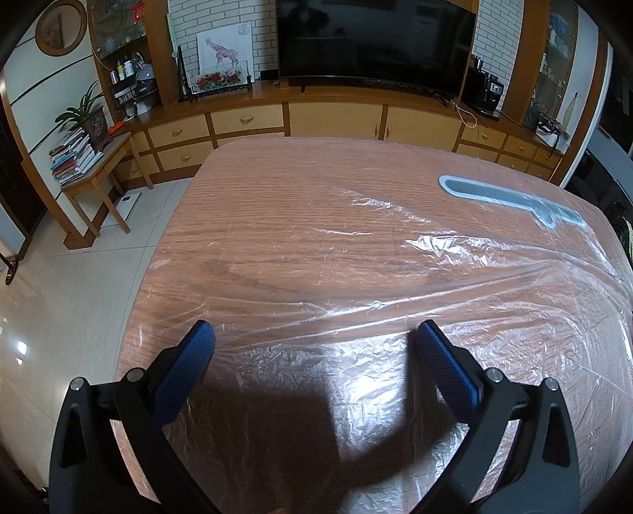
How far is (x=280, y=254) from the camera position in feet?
0.454

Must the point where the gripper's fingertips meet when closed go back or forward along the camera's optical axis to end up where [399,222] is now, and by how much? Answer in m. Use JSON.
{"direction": "forward", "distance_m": 0.023}

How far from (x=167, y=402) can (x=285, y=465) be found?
56 mm

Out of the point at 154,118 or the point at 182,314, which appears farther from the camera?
the point at 154,118

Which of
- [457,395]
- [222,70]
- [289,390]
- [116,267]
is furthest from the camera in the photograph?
[222,70]

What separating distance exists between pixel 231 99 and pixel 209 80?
0.274 metres

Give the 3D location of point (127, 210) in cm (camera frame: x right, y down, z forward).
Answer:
(-129.2, -33.6, 129.8)

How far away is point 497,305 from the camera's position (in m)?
0.117

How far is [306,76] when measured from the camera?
1.152m

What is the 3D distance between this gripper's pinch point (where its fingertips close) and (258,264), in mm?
44

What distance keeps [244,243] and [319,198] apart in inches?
2.40

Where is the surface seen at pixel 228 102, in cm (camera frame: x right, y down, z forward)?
(-49.5, -90.5, 113.3)

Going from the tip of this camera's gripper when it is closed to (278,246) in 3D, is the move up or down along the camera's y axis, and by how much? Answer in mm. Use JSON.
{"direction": "up", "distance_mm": 42}

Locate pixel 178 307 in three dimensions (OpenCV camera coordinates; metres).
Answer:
(-0.075, 0.027, 0.118)

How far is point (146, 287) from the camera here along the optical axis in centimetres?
12.4

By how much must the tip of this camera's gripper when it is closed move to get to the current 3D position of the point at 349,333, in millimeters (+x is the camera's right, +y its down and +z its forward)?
(17, 1, -18)

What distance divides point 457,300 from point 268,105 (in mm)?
1405

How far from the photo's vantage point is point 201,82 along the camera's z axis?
114.2cm

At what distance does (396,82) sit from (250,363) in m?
1.675

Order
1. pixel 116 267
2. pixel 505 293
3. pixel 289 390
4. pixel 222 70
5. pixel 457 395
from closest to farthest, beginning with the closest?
1. pixel 457 395
2. pixel 289 390
3. pixel 505 293
4. pixel 116 267
5. pixel 222 70

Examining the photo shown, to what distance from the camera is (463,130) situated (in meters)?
1.247

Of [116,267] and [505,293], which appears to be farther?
[116,267]

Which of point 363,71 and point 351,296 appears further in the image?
point 363,71

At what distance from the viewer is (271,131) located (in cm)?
129.8

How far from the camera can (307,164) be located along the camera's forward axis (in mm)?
191

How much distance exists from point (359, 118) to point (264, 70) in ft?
2.644

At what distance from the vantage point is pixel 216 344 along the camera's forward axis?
107 millimetres
